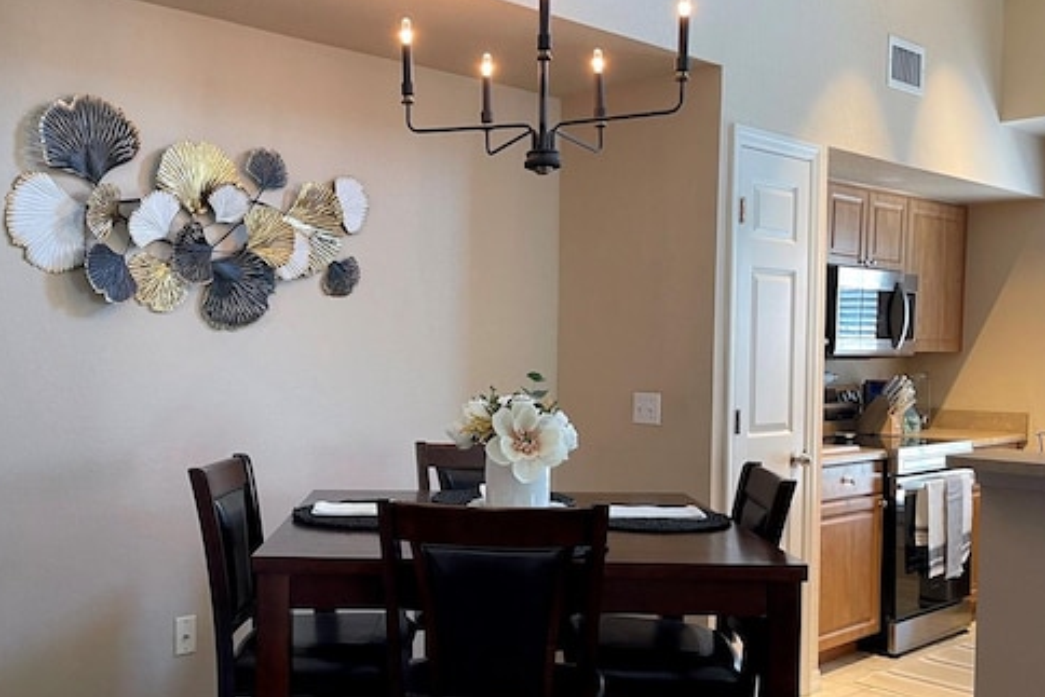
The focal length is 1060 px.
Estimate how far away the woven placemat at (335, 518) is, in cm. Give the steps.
Opposite edges: (291, 515), (378, 515)
True span ~ 20.2 cm
Apparent span = 378 - 291 = 87 px
Depth = focal length * true span / apparent span = 1060 * 20.2 / 87 = 246.1 cm
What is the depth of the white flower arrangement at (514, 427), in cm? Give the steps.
Opposite edges: (457, 446), (548, 390)
True span ~ 23.0 cm
Apparent span = sqrt((548 - 457)**2 + (446 - 390)**2) = 107 px
Depth = focal length * true span / apparent span = 1060 * 23.0 / 107 = 227.9 cm
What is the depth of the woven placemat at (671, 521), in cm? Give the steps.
Opposite edges: (608, 519), (730, 519)
True span ~ 28.3 cm
Apparent span = 730 - 608 = 122 px
Depth = focal length * true span / apparent span = 1060 * 28.3 / 122 = 245.9 cm
